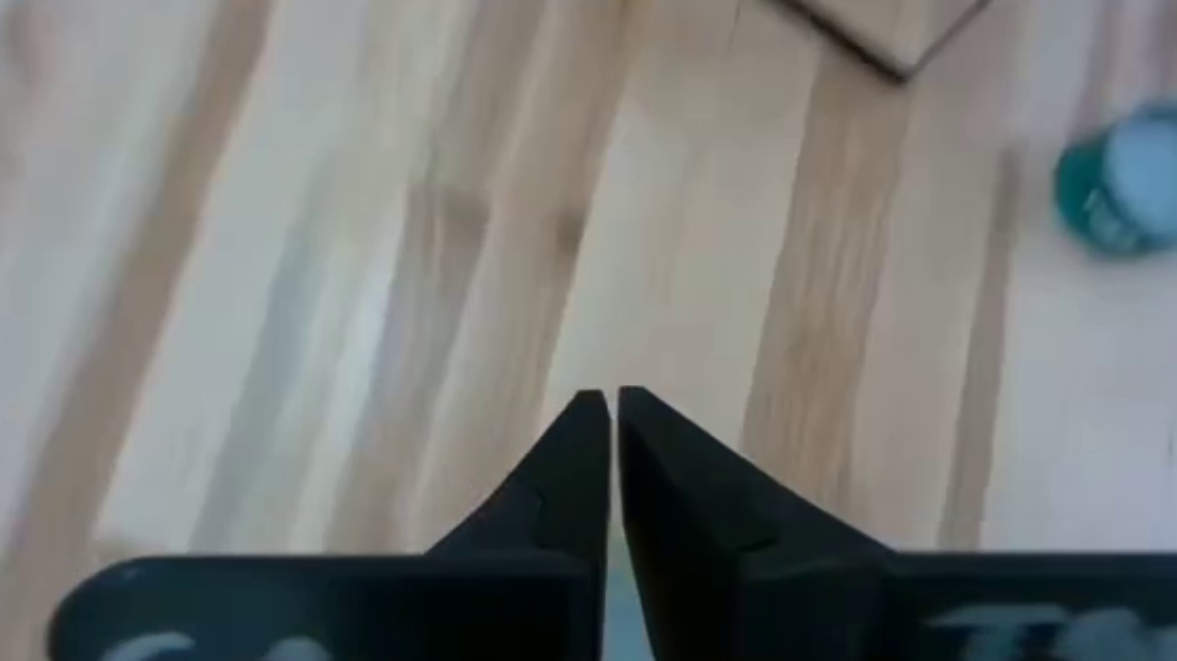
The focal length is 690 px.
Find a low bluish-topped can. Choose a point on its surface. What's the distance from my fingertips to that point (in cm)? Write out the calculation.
Where the fingertips would meet: at (610, 419), depth ≈ 11.0 cm
Low bluish-topped can: at (1139, 172), depth ≈ 29.0 cm
Forward = object depth − fingertip depth = 29.0 − 11.0 = 18.0 cm
Right of the fingertips ≈ 24.3 cm
Down from the fingertips ≈ -7.3 cm
Distance = √(forward² + right² + down²) = √(18.0² + 24.3² + (-7.3)²) = 31.1 cm
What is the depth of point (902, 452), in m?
0.298
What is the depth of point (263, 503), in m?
0.297
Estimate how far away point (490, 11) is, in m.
0.336
